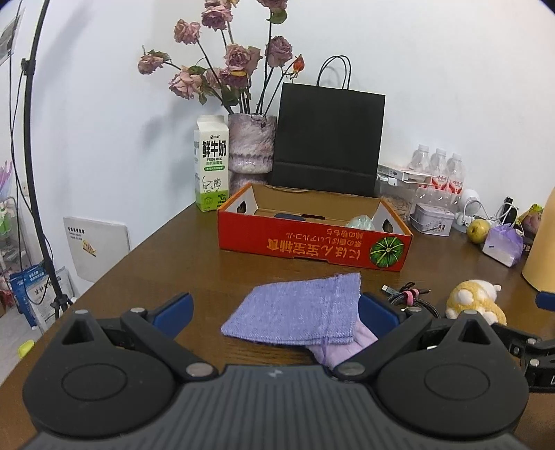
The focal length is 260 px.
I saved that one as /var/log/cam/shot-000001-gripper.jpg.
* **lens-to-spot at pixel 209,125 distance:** 55 cm.
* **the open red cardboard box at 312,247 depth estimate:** 41 cm.
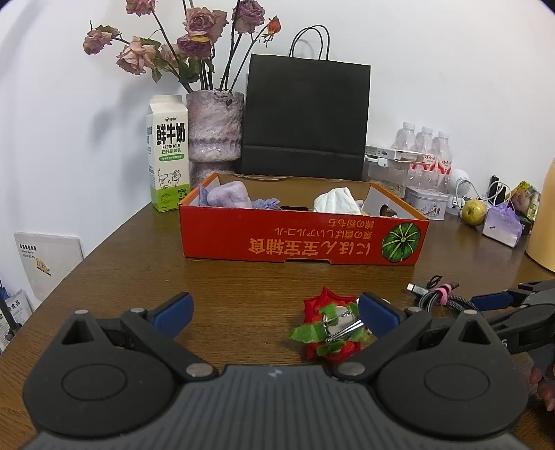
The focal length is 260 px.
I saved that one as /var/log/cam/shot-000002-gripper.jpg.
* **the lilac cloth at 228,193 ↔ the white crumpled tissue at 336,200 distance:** 15 cm.
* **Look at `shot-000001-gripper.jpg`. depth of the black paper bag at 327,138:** 57 cm.
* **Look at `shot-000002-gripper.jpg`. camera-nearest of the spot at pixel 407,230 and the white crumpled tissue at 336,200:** The spot at pixel 407,230.
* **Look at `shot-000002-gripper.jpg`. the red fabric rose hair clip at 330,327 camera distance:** 17 cm.
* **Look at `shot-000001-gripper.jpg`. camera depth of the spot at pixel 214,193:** 61 cm.
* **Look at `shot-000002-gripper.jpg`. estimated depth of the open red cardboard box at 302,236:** 31 cm.
